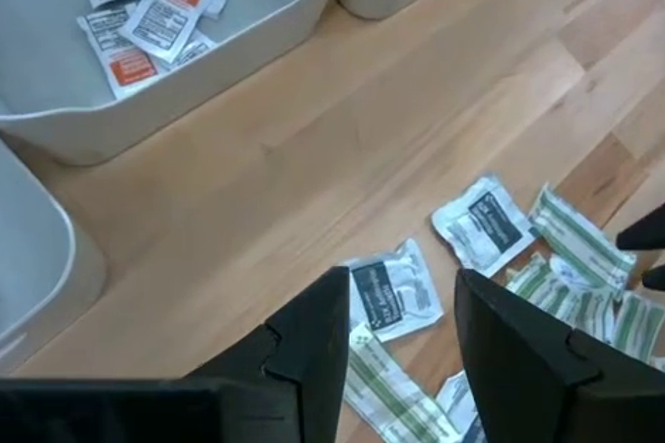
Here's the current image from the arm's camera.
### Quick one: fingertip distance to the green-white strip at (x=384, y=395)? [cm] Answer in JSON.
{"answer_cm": 16.1}

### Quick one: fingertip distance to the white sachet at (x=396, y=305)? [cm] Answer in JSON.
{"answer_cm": 15.7}

